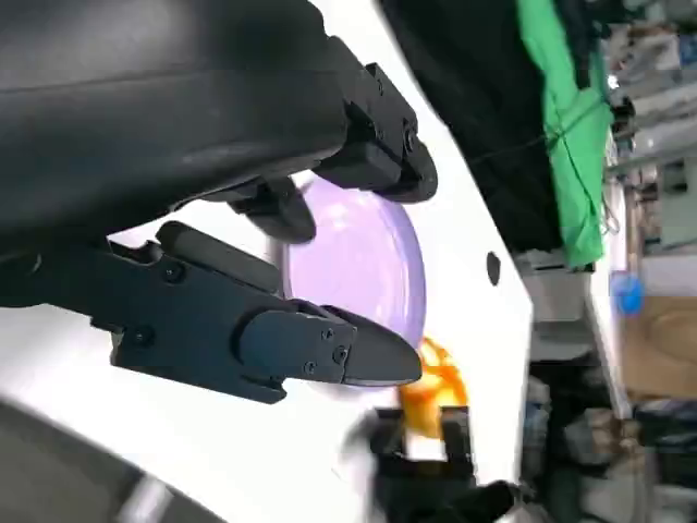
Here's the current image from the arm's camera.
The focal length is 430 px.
Distance from the spot at pixel (549,52) to the spot at pixel (663,64)? (Unit: meters)
5.403 m.
Is the spot at pixel (157,429) set back farther from the camera than the plate?
No.
